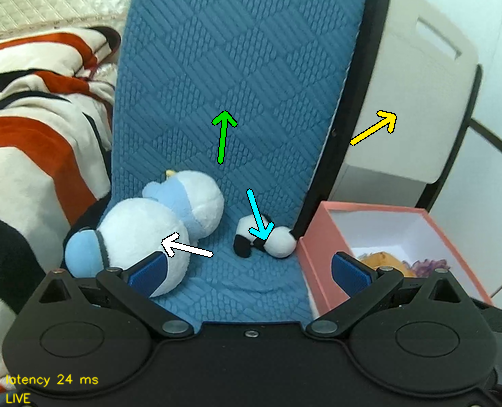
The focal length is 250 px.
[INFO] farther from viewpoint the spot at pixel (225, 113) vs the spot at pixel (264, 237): the spot at pixel (264, 237)
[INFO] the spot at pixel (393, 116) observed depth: 14 inches
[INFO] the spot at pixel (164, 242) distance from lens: 12 inches
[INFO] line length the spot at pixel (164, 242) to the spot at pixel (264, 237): 7 inches
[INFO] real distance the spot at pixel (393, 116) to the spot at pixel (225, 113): 11 inches
